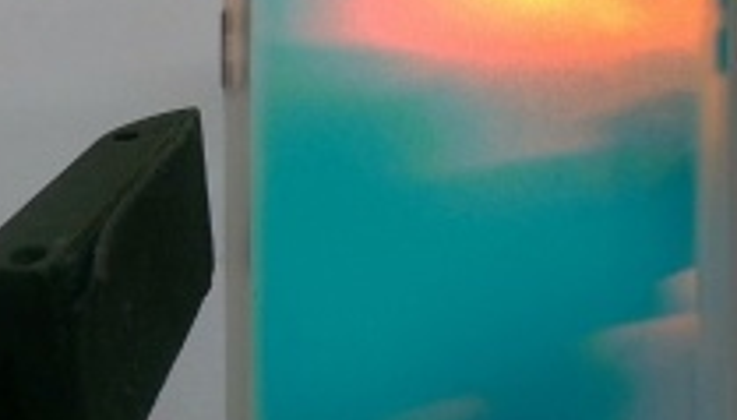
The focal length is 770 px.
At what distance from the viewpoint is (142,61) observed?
256mm

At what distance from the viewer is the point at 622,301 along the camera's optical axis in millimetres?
81

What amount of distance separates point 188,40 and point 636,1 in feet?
0.696

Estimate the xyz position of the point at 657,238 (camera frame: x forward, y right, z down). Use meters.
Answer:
(0.082, 0.032, 0.003)

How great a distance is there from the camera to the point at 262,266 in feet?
0.277

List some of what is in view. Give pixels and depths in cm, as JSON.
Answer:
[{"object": "case", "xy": [477, 252], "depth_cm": 8.3}]

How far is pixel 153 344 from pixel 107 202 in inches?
0.66

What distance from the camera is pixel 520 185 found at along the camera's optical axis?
83mm

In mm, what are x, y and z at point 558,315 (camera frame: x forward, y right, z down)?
(82, 20, 11)

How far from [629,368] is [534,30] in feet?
0.126

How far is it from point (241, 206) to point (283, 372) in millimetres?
18

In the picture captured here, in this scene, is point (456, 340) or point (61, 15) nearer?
point (456, 340)

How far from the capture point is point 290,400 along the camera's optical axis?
82 millimetres

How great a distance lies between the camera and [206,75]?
0.258 m

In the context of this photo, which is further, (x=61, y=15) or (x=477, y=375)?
(x=61, y=15)

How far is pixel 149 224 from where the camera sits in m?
0.080

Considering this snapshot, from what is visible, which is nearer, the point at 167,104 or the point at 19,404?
the point at 19,404

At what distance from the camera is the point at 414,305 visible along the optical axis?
0.083 m
